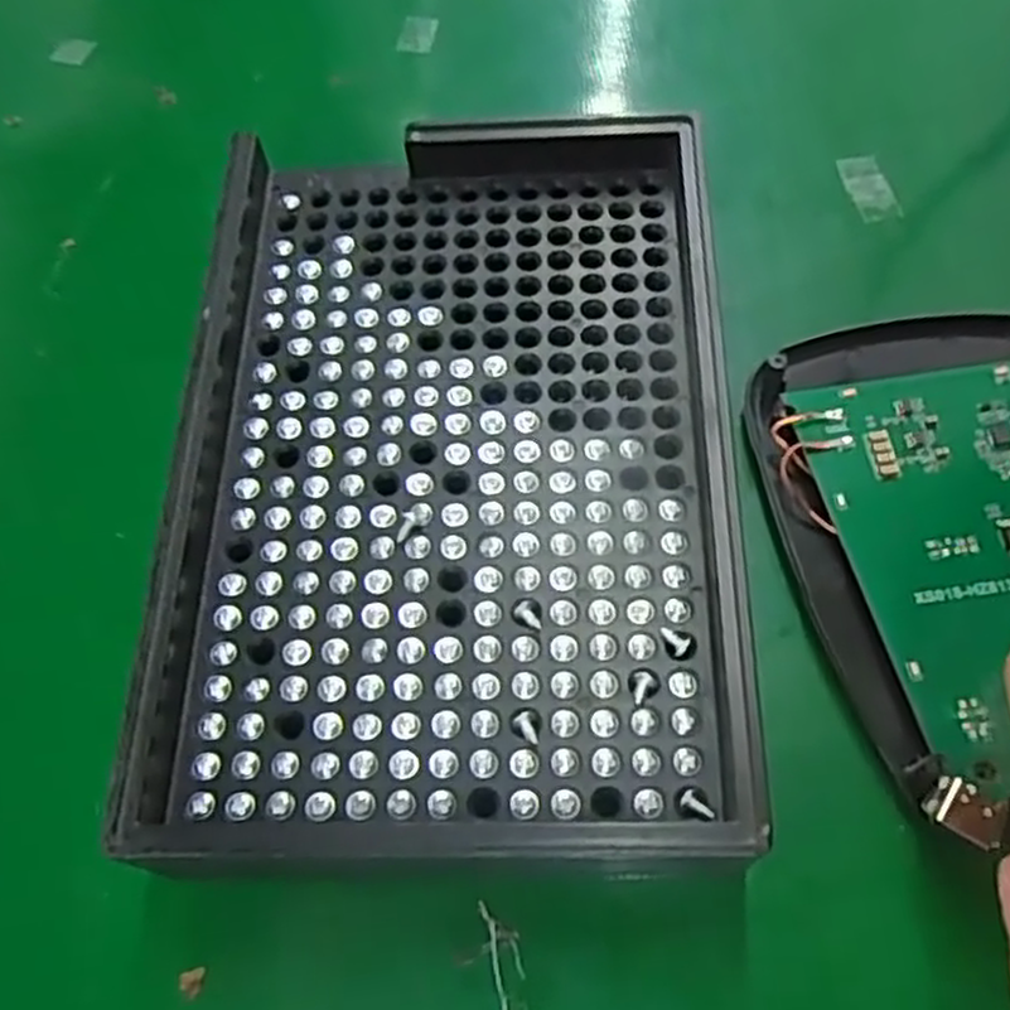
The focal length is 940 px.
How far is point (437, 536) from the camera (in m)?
0.148
